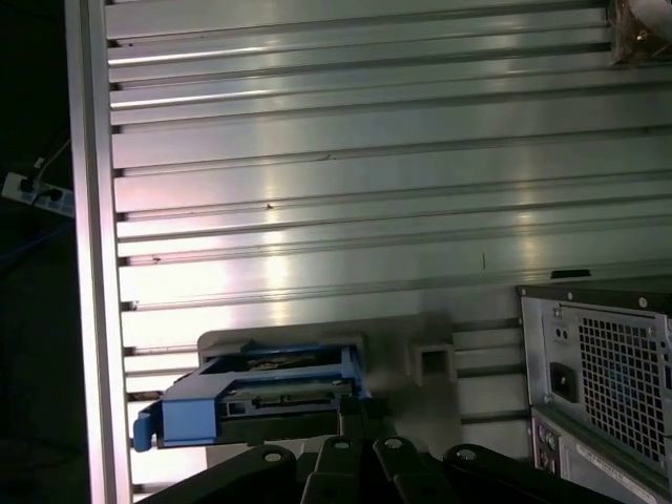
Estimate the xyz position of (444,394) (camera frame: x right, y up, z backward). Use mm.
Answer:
(95, -117, -354)

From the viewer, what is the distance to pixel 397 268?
14.37 inches

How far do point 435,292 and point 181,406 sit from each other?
23.2 centimetres

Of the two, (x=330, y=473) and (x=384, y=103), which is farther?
(x=384, y=103)

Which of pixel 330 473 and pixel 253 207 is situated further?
pixel 253 207

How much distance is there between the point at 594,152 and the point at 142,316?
1.399 ft

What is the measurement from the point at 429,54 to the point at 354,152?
11.3 centimetres

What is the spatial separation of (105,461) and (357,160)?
1.134 feet

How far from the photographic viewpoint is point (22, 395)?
3.901 feet

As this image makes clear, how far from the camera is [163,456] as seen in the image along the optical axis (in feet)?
1.186

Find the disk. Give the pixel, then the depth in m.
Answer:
(264, 394), 0.214 m

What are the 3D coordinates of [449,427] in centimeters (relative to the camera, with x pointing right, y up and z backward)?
(9.9, -14.6, -35.3)

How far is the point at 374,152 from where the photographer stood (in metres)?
0.370

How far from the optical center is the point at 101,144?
0.372 metres

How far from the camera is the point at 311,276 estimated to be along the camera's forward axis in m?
0.366

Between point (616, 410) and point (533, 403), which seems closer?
point (616, 410)

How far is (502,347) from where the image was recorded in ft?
1.182

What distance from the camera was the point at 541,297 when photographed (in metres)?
0.313
